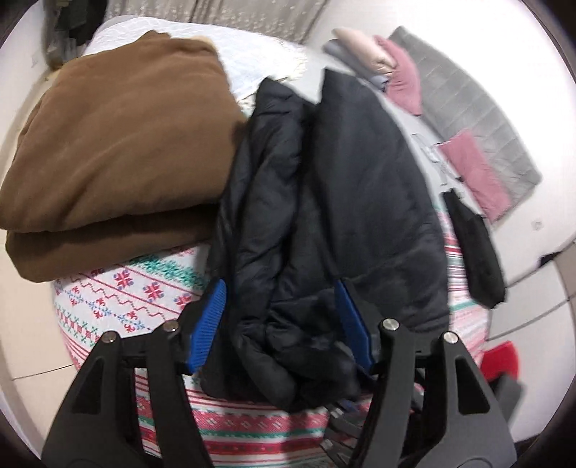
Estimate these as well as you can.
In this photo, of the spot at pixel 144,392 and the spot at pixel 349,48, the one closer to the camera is the spot at pixel 144,392.
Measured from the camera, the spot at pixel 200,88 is 19.9 centimetres away.
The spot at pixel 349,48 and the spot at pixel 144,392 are 179.4 centimetres apart.
